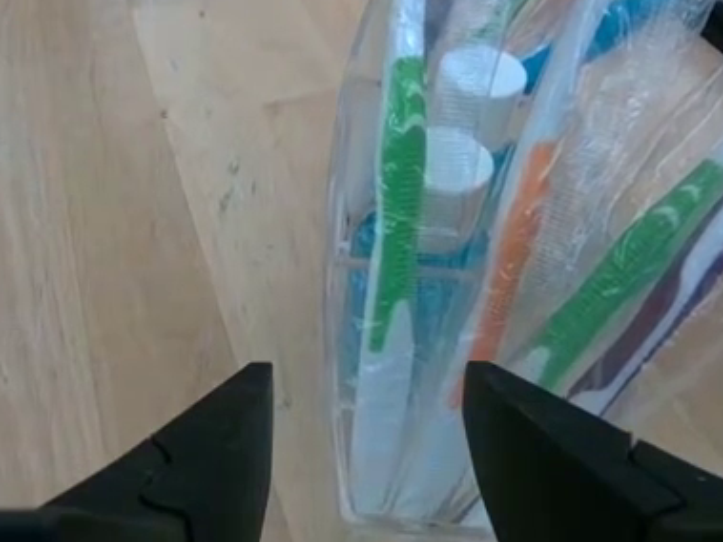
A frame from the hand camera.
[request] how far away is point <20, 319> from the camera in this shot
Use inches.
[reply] 8.2 inches.
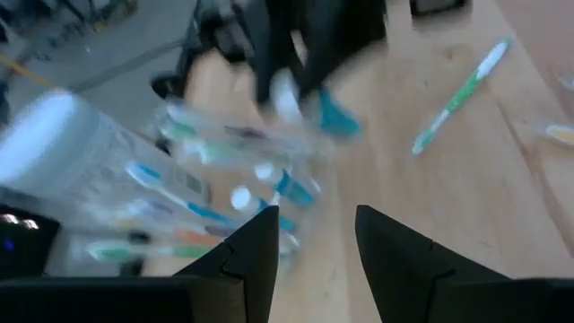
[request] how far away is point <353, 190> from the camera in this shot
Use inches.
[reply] 13.2 inches.
